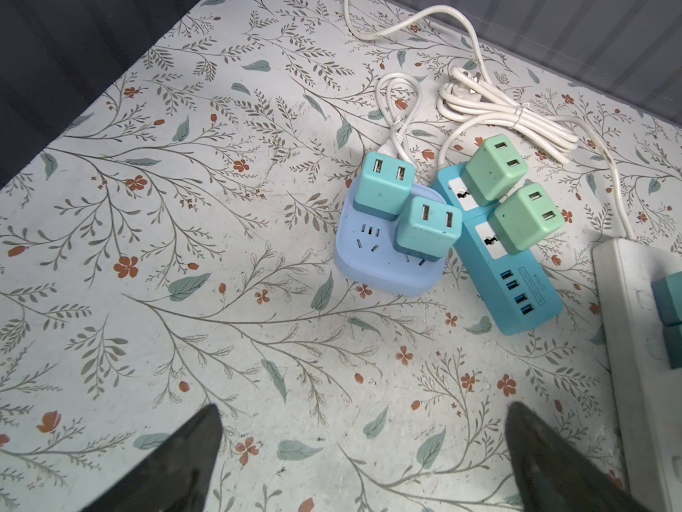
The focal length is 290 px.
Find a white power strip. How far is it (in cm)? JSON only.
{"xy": [662, 417], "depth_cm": 22.7}
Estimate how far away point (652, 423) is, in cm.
22.5
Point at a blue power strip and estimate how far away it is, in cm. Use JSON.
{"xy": [520, 295], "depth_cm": 25.0}
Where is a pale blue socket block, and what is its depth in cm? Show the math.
Location: (429, 230)
Edge pixels: (420, 258), (437, 201)
Span in the image = sqrt((437 - 420)^2 + (258 - 201)^2) = 59 px
Actual span: about 4.6 cm
Distance = focal length * actual span / span in the image = 290 * 4.6 / 59 = 22.6 cm
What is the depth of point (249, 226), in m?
0.263
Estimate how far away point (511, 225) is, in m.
0.245
